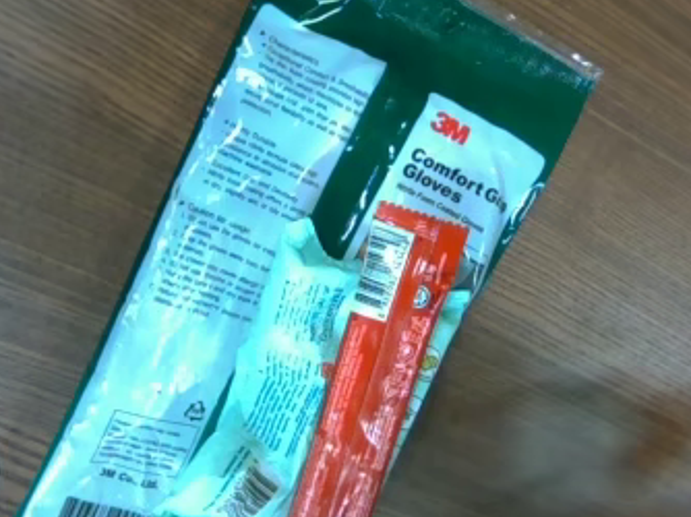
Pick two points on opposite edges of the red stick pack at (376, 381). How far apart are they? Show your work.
True size: about 2.7 cm
Edge pixels: (337, 368), (411, 393)
Size in pixels = sqrt((411 - 337)^2 + (393 - 368)^2) = 78 px
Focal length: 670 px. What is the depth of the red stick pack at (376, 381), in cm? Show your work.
Depth = focal length * true size / size in pixels = 670 * 2.7 / 78 = 23.2 cm
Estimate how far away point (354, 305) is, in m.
0.231
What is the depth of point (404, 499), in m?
0.298
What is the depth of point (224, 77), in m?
0.241
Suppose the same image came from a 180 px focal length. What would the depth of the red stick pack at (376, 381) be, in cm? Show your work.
Depth = focal length * true size / size in pixels = 180 * 2.7 / 78 = 6.2 cm
